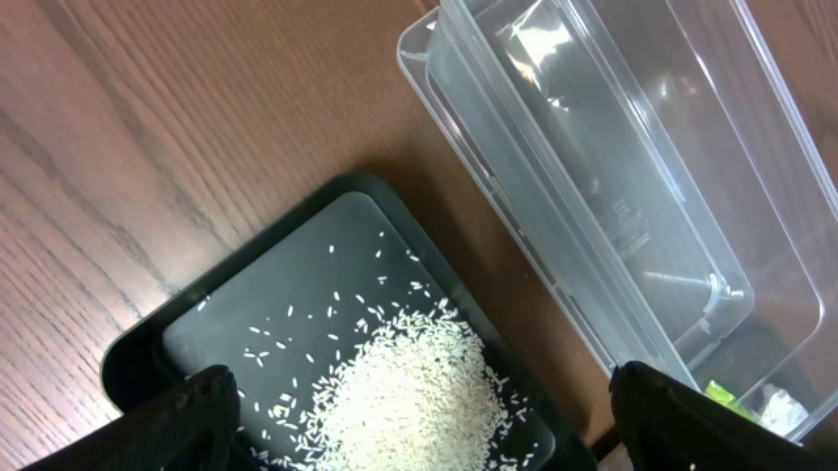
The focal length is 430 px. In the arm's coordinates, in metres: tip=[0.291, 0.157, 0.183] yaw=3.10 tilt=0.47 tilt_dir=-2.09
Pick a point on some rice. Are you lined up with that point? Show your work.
Rice: at (413, 391)
Spot straight below the gripper: (354, 276)
Error right in the picture ≈ 0.040 m
Error up in the picture ≈ -0.080 m
Picture right, in the arm's axes = (cos(yaw), sin(yaw)) = (cos(3.10), sin(3.10)) = (-0.999, 0.042)
Picture up, in the arm's axes = (-sin(yaw), cos(yaw)) = (-0.042, -0.999)
Move = error right * picture right + error up * picture up = 0.040 * (-0.999, 0.042) + (-0.080) * (-0.042, -0.999) = (-0.037, 0.082) m
Target = tip + move = (0.291, 0.157) + (-0.037, 0.082) = (0.254, 0.239) m
Length of the move = sqrt((-0.037)^2 + 0.082^2) = 0.090 m
Lined up (within 0.02 m)? 0.090 >= 0.02, so no
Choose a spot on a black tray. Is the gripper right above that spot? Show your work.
Black tray: at (131, 353)
Spot straight below the gripper: (354, 276)
Error right in the picture ≈ -0.127 m
Error up in the picture ≈ -0.040 m
Picture right, in the arm's axes = (cos(yaw), sin(yaw)) = (cos(3.10), sin(3.10)) = (-0.999, 0.042)
Picture up, in the arm's axes = (-sin(yaw), cos(yaw)) = (-0.042, -0.999)
Move = error right * picture right + error up * picture up = -0.127 * (-0.999, 0.042) + (-0.040) * (-0.042, -0.999) = (0.129, 0.035) m
Target = tip + move = (0.291, 0.157) + (0.129, 0.035) = (0.420, 0.192) m
Length of the move = sqrt(0.129^2 + 0.035^2) = 0.134 m
Lined up (within 0.02 m)? 0.134 >= 0.02, so no
